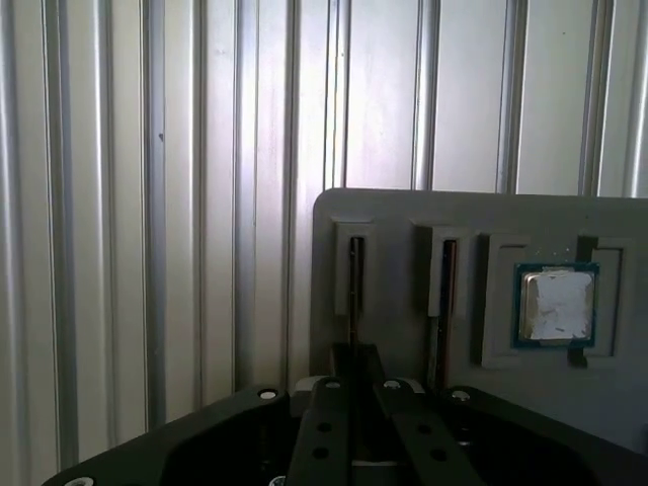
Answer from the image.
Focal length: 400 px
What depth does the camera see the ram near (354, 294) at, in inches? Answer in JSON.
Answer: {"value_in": 6.0}
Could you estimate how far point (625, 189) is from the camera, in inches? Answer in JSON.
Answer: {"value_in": 7.2}
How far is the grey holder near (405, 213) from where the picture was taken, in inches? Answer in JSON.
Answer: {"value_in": 6.7}
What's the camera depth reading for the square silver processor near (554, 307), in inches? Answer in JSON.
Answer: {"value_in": 6.5}
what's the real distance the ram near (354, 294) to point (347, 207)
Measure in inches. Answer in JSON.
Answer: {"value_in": 1.5}
